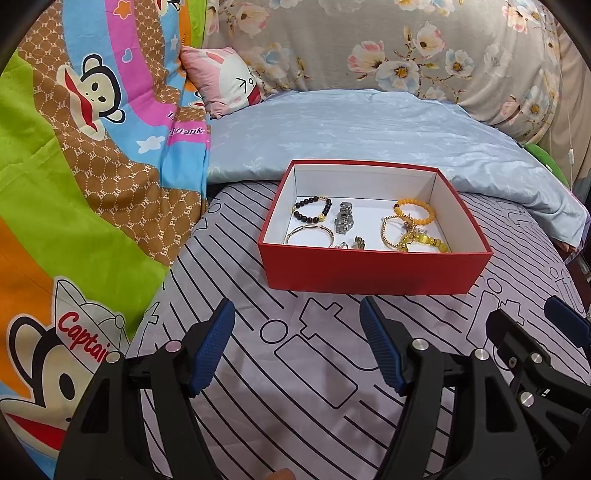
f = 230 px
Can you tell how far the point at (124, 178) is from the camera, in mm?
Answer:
Around 286 millimeters.
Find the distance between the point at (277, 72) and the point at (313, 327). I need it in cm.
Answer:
Around 110.2 centimeters.
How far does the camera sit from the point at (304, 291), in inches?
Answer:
Around 9.1 inches.
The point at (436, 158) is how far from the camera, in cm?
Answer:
Around 37.4 centimeters.
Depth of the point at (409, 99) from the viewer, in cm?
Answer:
Around 81.1 centimeters.
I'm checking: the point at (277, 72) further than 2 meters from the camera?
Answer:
Nope.
